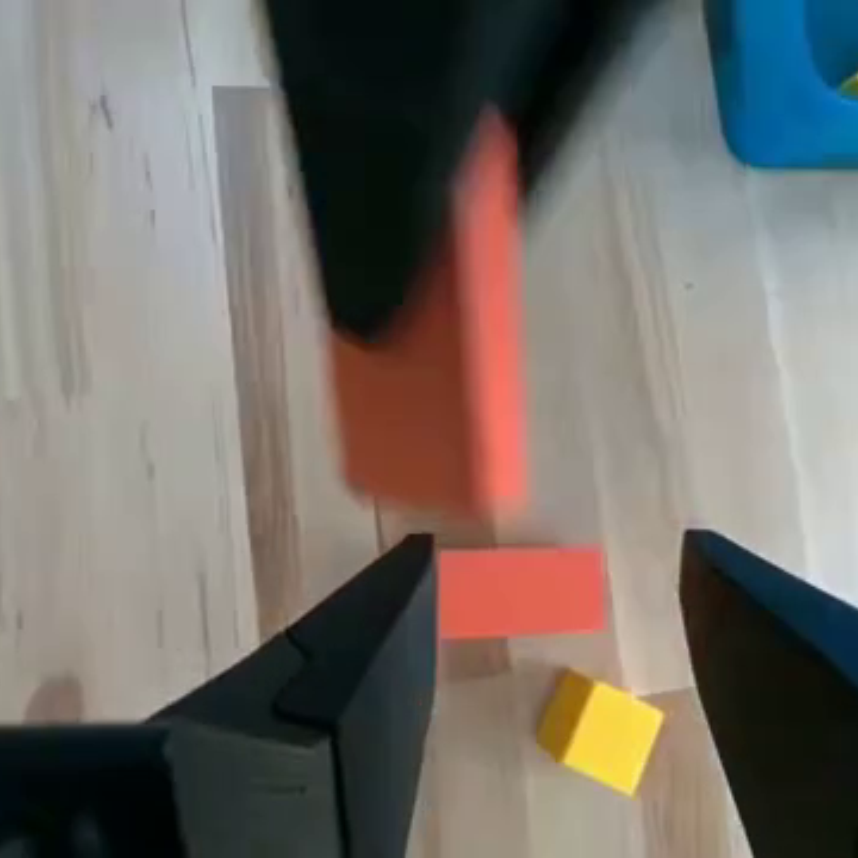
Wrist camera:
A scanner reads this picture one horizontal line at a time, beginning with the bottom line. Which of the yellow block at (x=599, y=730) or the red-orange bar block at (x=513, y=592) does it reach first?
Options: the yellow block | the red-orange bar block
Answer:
the yellow block
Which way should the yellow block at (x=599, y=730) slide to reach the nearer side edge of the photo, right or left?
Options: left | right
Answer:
right
